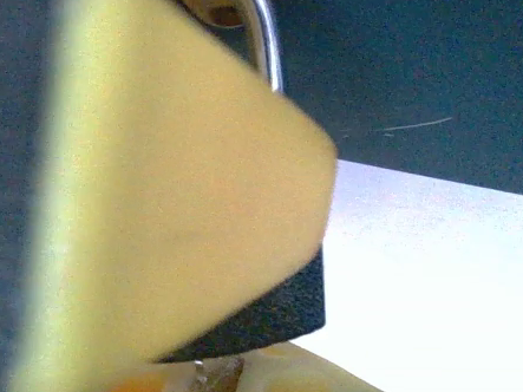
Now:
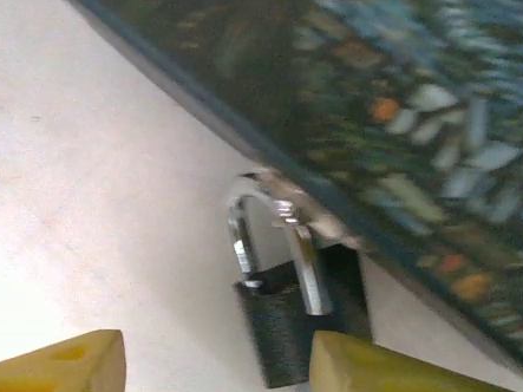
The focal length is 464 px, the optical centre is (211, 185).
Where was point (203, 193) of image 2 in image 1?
hidden
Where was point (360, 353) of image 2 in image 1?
on the gripper
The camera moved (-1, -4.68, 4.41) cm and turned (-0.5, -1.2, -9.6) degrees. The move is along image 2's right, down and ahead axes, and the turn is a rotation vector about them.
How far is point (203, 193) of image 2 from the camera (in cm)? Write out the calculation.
Same point in image 1: hidden, so can't triangulate
Depth: about 13.2 cm
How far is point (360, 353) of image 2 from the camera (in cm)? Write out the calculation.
Same point in image 1: it moves with the camera, so can't triangulate
Depth: about 8.1 cm
